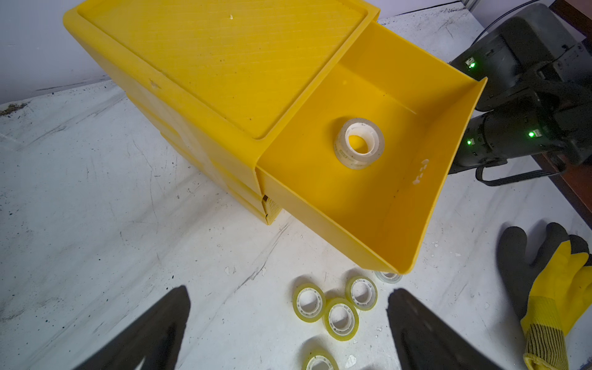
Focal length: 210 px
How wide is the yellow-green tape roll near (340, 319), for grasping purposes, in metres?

0.049m

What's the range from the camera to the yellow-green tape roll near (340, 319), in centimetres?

30.0cm

